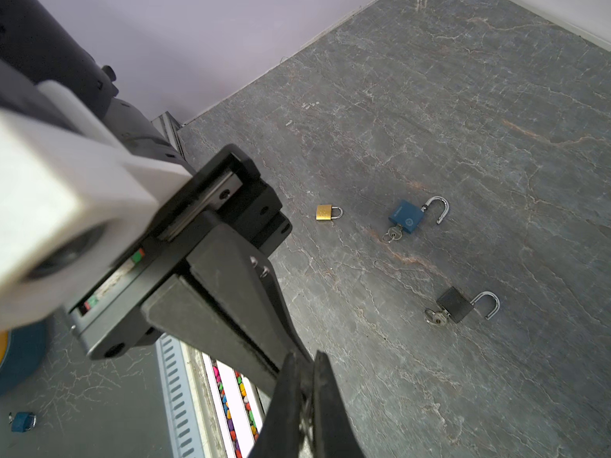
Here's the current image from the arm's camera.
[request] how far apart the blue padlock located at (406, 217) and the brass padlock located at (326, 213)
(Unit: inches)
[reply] Approximately 4.7 in.
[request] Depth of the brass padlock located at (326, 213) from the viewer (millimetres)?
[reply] I'd say 423 mm.
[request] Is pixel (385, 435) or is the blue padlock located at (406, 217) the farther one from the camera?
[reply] The blue padlock located at (406, 217) is the farther one.
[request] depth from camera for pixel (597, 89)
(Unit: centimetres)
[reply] About 39.2 cm from the camera.
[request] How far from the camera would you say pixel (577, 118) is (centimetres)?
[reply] Looks like 38.4 cm.
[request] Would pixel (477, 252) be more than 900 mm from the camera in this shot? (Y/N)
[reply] N
